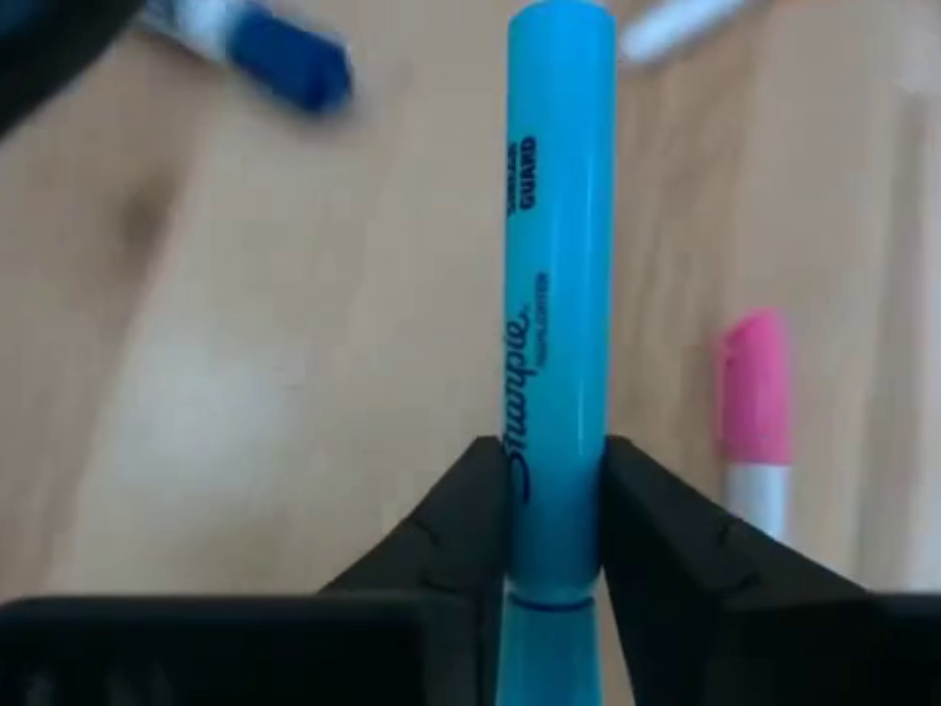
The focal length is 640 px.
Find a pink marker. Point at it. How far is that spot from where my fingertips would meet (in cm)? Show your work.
Where the fingertips would meet: pixel (555, 470), depth ≈ 11.0 cm
Pink marker: pixel (755, 401), depth ≈ 15.1 cm
Ahead = object depth - fingertip depth = 15.1 - 11.0 = 4.1 cm
Right of the fingertips ≈ 5.1 cm
Down from the fingertips ≈ -0.9 cm
Total distance = √(ahead² + right² + down²) = √(4.1² + 5.1² + (-0.9)²) = 6.6 cm
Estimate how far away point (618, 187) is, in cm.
16.2
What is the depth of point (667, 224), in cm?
16.2
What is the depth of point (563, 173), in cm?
8.9
